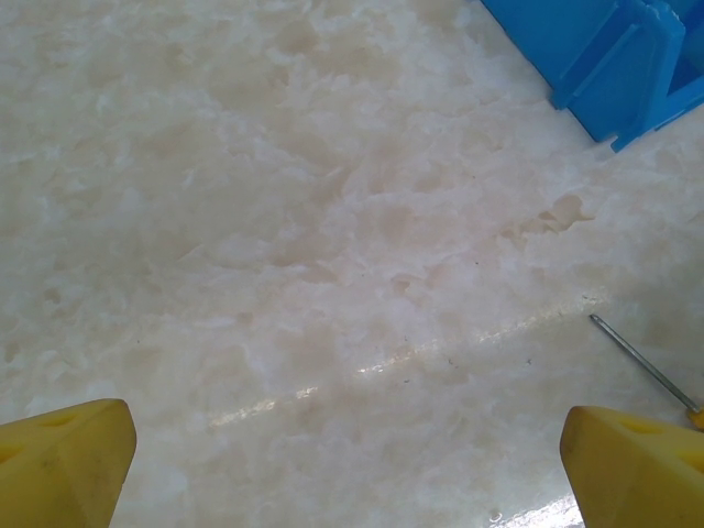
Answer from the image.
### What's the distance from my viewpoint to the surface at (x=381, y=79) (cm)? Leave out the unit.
38.0

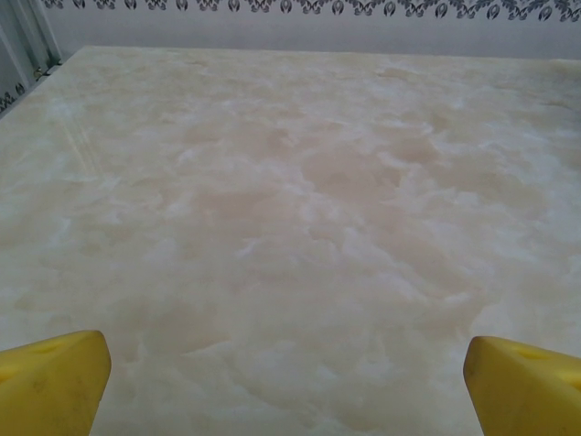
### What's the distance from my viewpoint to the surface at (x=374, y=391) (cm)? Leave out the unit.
15.7

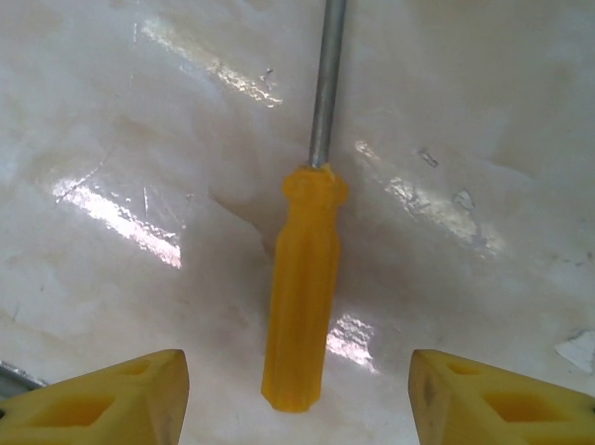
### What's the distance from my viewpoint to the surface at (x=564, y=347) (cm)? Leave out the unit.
12.3

